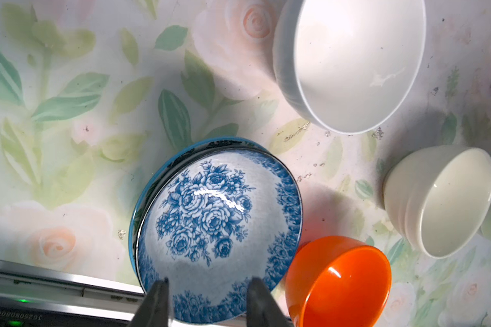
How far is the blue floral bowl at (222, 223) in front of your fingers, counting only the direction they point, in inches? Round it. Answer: 4 inches
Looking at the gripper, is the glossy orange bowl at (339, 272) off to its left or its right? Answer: right
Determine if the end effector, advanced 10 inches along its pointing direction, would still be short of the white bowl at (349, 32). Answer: nope
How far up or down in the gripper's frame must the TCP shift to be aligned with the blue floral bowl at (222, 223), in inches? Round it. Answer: down 3 inches
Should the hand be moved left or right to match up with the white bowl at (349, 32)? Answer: right
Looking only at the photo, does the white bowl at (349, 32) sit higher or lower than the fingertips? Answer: higher
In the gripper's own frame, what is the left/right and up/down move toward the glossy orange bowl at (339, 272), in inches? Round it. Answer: right 6 inches, down 7 inches
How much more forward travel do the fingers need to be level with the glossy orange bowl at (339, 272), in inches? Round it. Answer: 5 inches
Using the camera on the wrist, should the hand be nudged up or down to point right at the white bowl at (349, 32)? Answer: up
